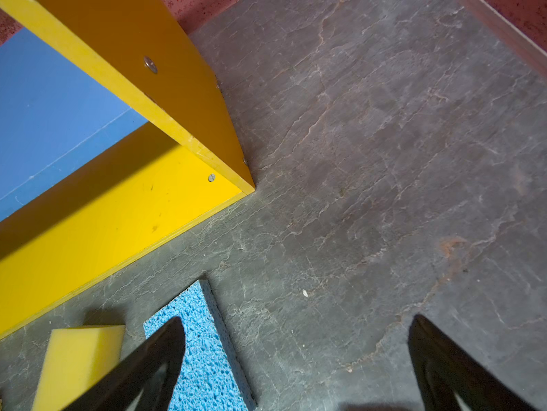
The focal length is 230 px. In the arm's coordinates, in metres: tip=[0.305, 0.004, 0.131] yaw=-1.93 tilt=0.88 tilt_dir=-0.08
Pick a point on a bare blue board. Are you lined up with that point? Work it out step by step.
Bare blue board: at (47, 119)
Where the gripper would land, going straight down: (337, 315)
Error right in the picture ~ -0.169 m
Error up in the picture ~ 0.118 m
Picture right, in the arm's axes = (cos(yaw), sin(yaw)) = (cos(-1.93), sin(-1.93)) = (-0.352, -0.936)
Picture up, in the arm's axes = (-sin(yaw), cos(yaw)) = (0.936, -0.352)
Move = error right * picture right + error up * picture up = -0.169 * (-0.352, -0.936) + 0.118 * (0.936, -0.352) = (0.170, 0.117) m
Goal = tip + move = (0.305, 0.004) + (0.170, 0.117) = (0.475, 0.121) m
Length of the move = sqrt(0.170**2 + 0.117**2) = 0.206 m
Lined up (within 0.02 m)? 0.206 >= 0.02, so no
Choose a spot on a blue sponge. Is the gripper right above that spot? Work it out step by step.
Blue sponge: at (211, 387)
Where the gripper would land, going straight down: (337, 315)
Error right in the picture ~ -0.112 m
Error up in the picture ~ -0.056 m
Picture right, in the arm's axes = (cos(yaw), sin(yaw)) = (cos(-1.93), sin(-1.93)) = (-0.352, -0.936)
Picture up, in the arm's axes = (-sin(yaw), cos(yaw)) = (0.936, -0.352)
Move = error right * picture right + error up * picture up = -0.112 * (-0.352, -0.936) + (-0.056) * (0.936, -0.352) = (-0.013, 0.125) m
Goal = tip + move = (0.305, 0.004) + (-0.013, 0.125) = (0.292, 0.129) m
Length of the move = sqrt((-0.013)**2 + 0.125**2) = 0.126 m
Lined up (within 0.02 m)? 0.126 >= 0.02, so no
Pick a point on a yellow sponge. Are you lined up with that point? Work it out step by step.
Yellow sponge: at (83, 350)
Where the gripper would land, going straight down: (337, 315)
Error right in the picture ~ -0.254 m
Error up in the picture ~ -0.035 m
Picture right, in the arm's axes = (cos(yaw), sin(yaw)) = (cos(-1.93), sin(-1.93)) = (-0.352, -0.936)
Picture up, in the arm's axes = (-sin(yaw), cos(yaw)) = (0.936, -0.352)
Move = error right * picture right + error up * picture up = -0.254 * (-0.352, -0.936) + (-0.035) * (0.936, -0.352) = (0.057, 0.250) m
Goal = tip + move = (0.305, 0.004) + (0.057, 0.250) = (0.362, 0.254) m
Length of the move = sqrt(0.057**2 + 0.250**2) = 0.256 m
Lined up (within 0.02 m)? 0.256 >= 0.02, so no
